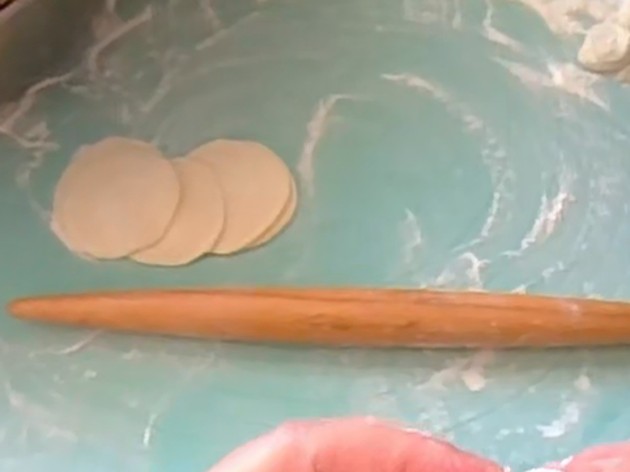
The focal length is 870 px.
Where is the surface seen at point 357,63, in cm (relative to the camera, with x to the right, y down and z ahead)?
(2.3, -9.2, 47.6)

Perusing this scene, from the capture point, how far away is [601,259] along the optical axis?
1.357ft

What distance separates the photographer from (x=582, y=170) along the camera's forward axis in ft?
1.433

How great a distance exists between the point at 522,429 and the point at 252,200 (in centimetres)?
17.1

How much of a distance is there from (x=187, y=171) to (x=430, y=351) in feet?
0.499

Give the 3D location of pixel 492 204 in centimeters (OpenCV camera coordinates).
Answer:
(8.8, -1.5, 43.3)

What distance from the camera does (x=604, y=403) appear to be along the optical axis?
0.381 meters

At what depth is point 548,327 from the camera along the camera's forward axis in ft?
1.228

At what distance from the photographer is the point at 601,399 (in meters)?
0.382

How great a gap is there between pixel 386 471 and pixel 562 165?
29.3cm

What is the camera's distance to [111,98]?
0.480 metres

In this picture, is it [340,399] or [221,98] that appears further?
[221,98]

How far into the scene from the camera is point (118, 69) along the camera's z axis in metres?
0.490

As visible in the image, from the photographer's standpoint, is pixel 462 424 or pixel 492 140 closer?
pixel 462 424

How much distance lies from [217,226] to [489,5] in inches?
7.82

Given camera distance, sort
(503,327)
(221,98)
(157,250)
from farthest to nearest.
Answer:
(221,98) > (157,250) > (503,327)

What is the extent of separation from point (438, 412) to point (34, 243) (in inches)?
8.50

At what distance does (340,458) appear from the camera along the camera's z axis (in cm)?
18.2

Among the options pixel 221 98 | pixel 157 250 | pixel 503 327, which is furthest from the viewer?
pixel 221 98

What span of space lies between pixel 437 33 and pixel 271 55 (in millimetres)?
91

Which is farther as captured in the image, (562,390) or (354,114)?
(354,114)

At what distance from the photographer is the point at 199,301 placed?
1.303 ft

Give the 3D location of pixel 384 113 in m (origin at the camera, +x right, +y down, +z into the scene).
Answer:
(0.037, -0.064, 0.462)
